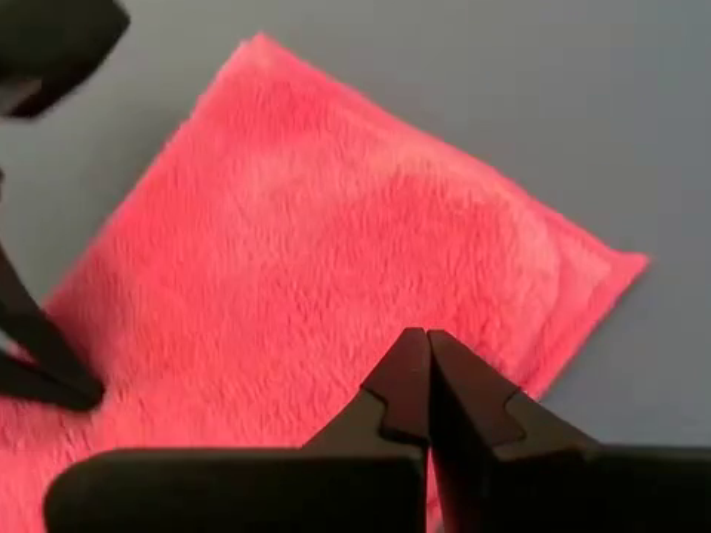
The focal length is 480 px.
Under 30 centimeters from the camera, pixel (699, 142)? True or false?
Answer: True
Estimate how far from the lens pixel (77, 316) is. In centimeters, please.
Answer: 18.9
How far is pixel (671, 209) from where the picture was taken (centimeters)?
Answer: 13.6
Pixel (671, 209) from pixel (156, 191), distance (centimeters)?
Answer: 18.0
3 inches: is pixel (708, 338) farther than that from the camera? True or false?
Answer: True
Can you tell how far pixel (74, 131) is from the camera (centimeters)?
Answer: 23.8
